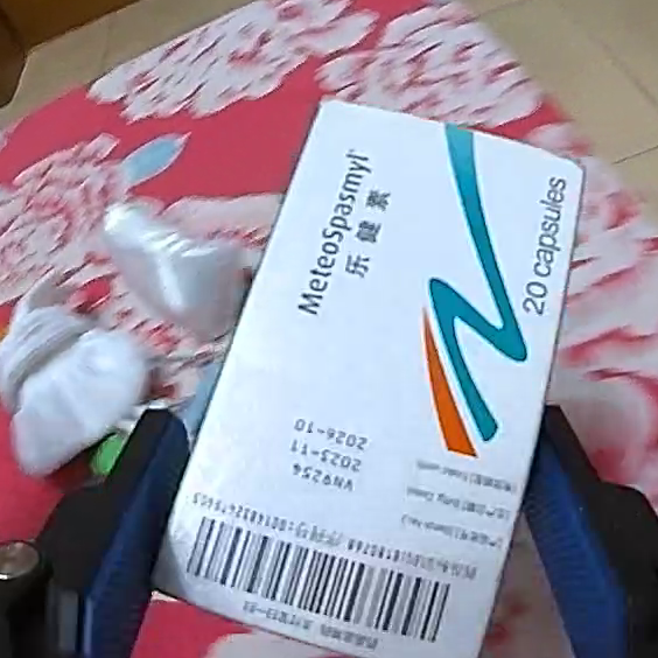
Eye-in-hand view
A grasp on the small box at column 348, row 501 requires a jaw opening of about 48 millimeters.
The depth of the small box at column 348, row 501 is 97 millimeters.
